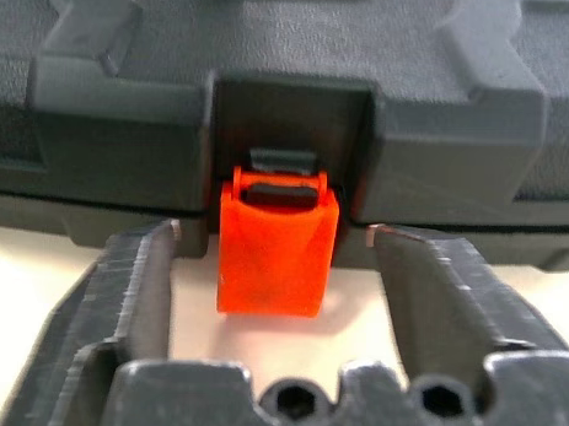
the depth at the small orange latch @ 274,241? Roughly 4.6 in.
Can the hand, opened 2 in, get around the small orange latch @ 274,241? (yes/no) Yes.
